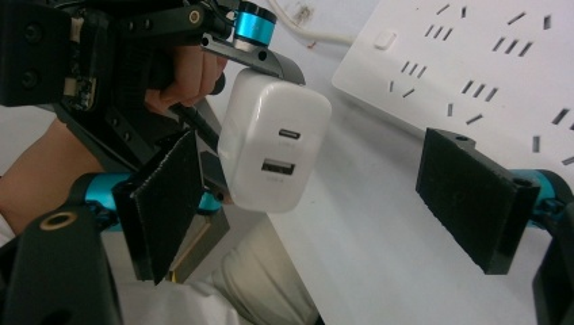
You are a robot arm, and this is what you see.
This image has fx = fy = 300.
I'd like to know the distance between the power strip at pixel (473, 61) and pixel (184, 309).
42.2cm
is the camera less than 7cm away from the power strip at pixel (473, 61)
no
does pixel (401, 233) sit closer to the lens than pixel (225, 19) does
no
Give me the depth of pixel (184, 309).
39.6cm
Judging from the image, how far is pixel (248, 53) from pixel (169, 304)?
39.3cm
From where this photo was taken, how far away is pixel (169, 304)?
39.4cm
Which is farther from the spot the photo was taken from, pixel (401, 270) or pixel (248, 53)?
pixel (401, 270)
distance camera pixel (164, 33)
12.8cm
